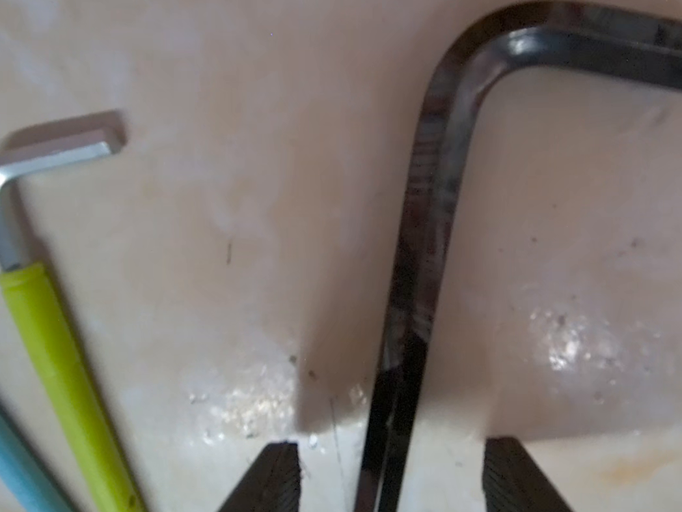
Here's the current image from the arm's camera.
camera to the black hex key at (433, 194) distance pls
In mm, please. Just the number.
85

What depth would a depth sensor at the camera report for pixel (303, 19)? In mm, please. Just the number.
82

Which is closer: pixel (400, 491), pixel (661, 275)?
pixel (661, 275)

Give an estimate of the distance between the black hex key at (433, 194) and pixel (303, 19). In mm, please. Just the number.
40

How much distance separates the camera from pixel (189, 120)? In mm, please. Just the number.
91

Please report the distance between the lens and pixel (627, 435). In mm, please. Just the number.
98

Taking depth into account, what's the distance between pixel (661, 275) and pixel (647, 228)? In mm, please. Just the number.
11

